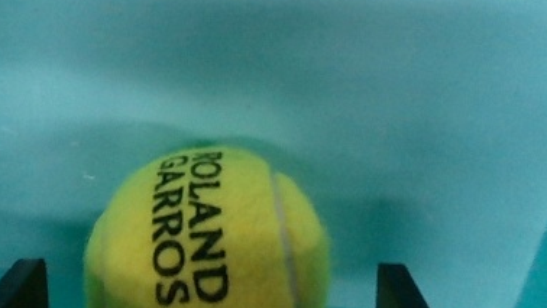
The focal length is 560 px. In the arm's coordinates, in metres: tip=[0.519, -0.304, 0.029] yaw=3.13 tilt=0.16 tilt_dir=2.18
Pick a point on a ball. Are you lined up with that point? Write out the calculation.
Ball: at (207, 269)
Spot straight below the gripper: (217, 276)
Gap right in the image ≈ -0.003 m
Gap up in the image ≈ 0.018 m
Image right, in the arm's axes = (cos(yaw), sin(yaw)) = (cos(3.13), sin(3.13)) = (-1.000, 0.012)
Image up, in the arm's axes = (-sin(yaw), cos(yaw)) = (-0.012, -1.000)
Move = gap right × image right + gap up × image up = -0.003 × (-1.000, 0.012) + 0.018 × (-0.012, -1.000) = (0.003, -0.018) m
Target = tip + move = (0.519, -0.304) + (0.003, -0.018) = (0.522, -0.322) m
Length of the move = √(0.003² + (-0.018)²) = 0.018 m
Lined up (within 0.02 m)? 0.018 < 0.02, so yes
